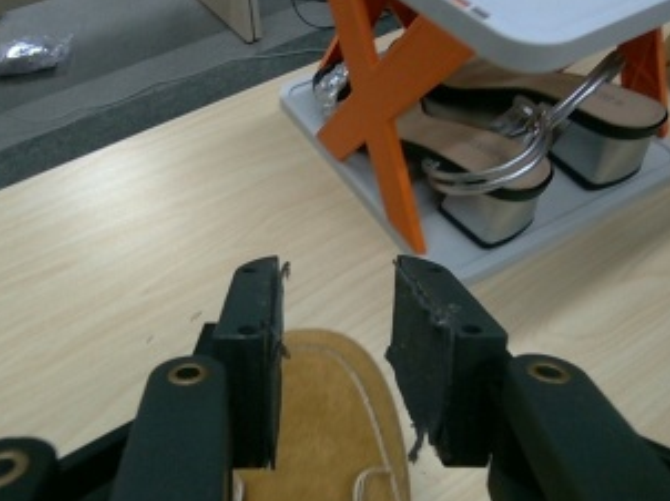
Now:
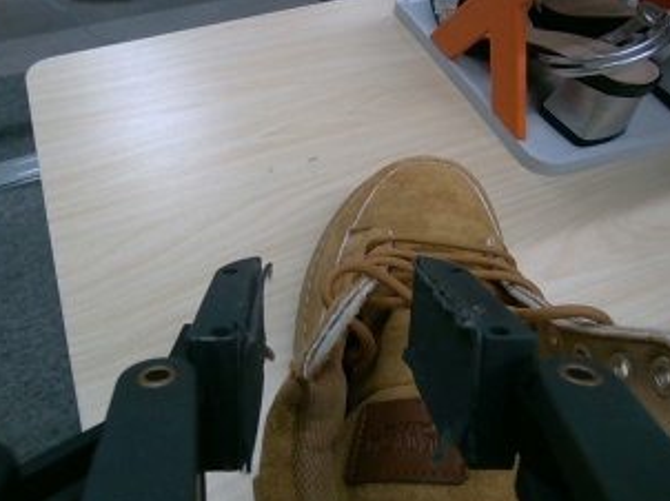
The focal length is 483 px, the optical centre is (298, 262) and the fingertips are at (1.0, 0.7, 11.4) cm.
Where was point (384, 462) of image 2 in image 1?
out of view
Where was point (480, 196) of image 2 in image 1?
[358, 386]
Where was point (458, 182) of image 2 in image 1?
[332, 376]
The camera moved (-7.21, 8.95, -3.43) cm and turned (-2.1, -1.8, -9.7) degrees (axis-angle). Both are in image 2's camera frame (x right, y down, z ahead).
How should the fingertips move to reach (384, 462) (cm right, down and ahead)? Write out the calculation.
Match in image 1: out of view, so can't triangulate
Depth by eye ≈ 15.3 cm
Right of the camera = (x − centre x) × depth ÷ focal length = (384 − 298) × 15.3 ÷ 483 = 2.7 cm
Down from the camera = (y − centre y) × depth ÷ focal length = (462 − 262) × 15.3 ÷ 483 = 6.3 cm
Offset = (right, down, depth) − fingertips = (2.7, 6.3, 15.3) − (1.0, 0.7, 11.4) = (1.7, 5.6, 3.9) cm
Between the fingers? no
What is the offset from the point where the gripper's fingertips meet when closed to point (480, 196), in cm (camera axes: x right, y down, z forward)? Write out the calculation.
Match in image 1: (358, 386)
Lens distortion: small
Corrected for the turn = (358, 386) rotated by (2.1, 1.8, 9.7) degrees = (353, 377)
Shift in y = 377 − 196 = 181 px
Pixels from centre = 377 − 262 = 115 px
Depth = (focal length × move down − pixels from centre × move ahead) ÷ shift = (483 × 8.95 − 115 × (-3.43)) ÷ 181 = (4322.85 − (-394.45)) ÷ 181 = 4717.3 ÷ 181 = 26.1 cm
Right of the camera = (x − centre x) × depth ÷ focal length = (480 − 298) × 26.1 ÷ 483 = 9.8 cm
Down from the camera = (y − centre y) × depth ÷ focal length = (196 − 262) × 26.1 ÷ 483 = -3.6 cm
Offset = (right, down, depth) − fingertips = (9.8, -3.6, 26.1) − (1.0, 0.7, 11.4) = (8.8, -4.3, 14.7) cm
Between the fingers? no
